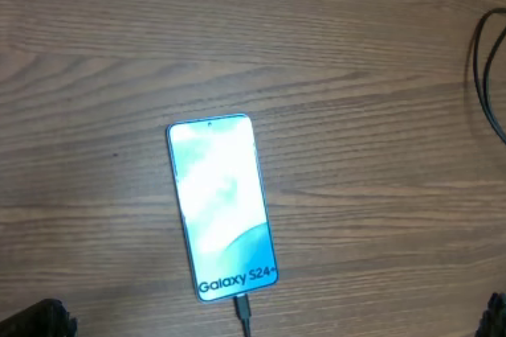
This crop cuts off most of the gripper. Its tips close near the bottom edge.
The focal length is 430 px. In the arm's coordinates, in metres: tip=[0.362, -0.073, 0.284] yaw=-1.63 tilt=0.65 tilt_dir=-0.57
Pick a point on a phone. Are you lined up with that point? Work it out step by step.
Phone: pixel (209, 143)
Going straight down, the gripper lands at: (159, 242)
Offset right in the picture ≈ 0.039 m
Offset up in the picture ≈ 0.086 m
Picture right, in the arm's axes = (cos(yaw), sin(yaw)) = (cos(-1.63), sin(-1.63)) = (-0.059, -0.998)
Picture up, in the arm's axes = (-sin(yaw), cos(yaw)) = (0.998, -0.059)
Move = offset right * picture right + offset up * picture up = 0.039 * (-0.059, -0.998) + 0.086 * (0.998, -0.059) = (0.084, -0.044) m
Target = tip + move = (0.362, -0.073) + (0.084, -0.044) = (0.446, -0.117) m
Length of the move = sqrt(0.084^2 + (-0.044)^2) = 0.095 m
Lined up (within 0.02 m)? 0.095 >= 0.02, so no
